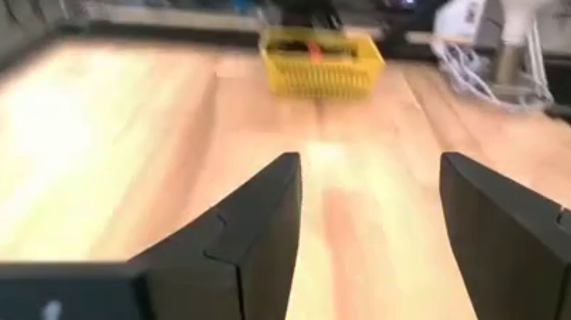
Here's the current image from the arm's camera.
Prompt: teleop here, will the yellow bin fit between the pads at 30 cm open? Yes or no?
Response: Yes.

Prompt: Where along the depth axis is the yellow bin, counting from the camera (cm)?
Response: 57.8

